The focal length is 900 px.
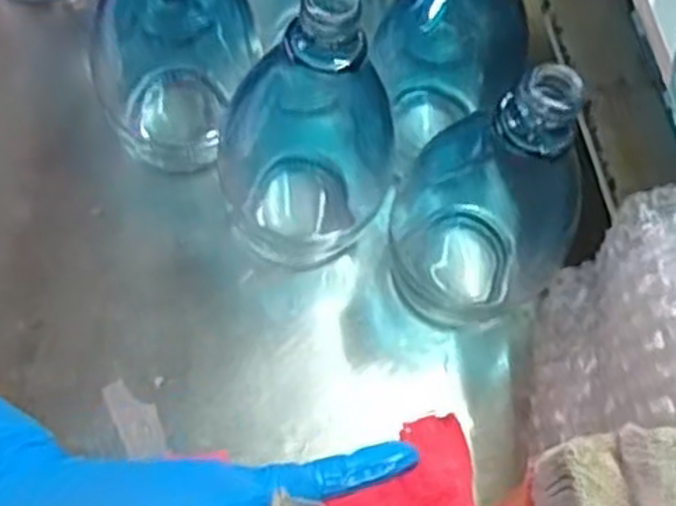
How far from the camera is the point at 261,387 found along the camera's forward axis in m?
0.39

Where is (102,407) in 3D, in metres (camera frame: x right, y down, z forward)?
(-0.098, 0.064, 0.381)

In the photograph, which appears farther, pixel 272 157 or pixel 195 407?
pixel 272 157

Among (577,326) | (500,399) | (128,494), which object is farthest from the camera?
(500,399)

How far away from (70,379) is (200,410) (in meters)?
0.06

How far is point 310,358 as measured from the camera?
396 mm

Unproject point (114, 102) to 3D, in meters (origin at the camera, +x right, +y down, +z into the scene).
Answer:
(-0.104, -0.071, 0.415)

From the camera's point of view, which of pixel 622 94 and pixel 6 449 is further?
pixel 622 94

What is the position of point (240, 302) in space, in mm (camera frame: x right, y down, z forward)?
(-44, 22, 405)

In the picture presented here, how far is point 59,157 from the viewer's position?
0.43 m

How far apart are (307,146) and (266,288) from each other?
0.07 m

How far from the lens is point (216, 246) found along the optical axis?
41.8 cm

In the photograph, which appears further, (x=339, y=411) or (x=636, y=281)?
(x=339, y=411)

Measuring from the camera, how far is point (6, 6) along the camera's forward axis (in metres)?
0.47

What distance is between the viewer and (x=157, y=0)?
41.8cm

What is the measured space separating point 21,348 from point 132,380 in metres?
0.05

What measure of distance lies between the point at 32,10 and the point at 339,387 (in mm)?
265

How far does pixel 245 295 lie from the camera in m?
0.41

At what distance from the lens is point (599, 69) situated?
1.390 ft

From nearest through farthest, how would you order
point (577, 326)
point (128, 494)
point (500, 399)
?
point (128, 494) < point (577, 326) < point (500, 399)

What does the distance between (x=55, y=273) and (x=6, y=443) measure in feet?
0.41

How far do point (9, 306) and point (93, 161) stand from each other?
8.1 centimetres

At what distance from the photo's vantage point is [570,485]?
0.814ft
